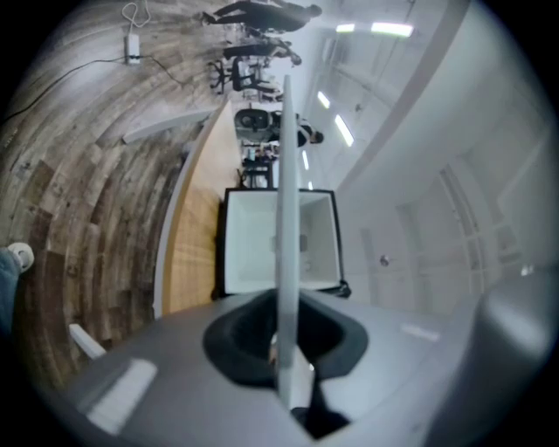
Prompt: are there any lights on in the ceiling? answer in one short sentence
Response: yes, several ceiling lights are on.

Prompt: Depth estimate for the spot near <254, 244>, please. Measure in feet.
Response: 2.1 ft

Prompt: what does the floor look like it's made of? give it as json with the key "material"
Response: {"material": "wood or wood-look planks"}

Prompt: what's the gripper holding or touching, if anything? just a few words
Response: looks like a thin, pale flat thing seen edge-on

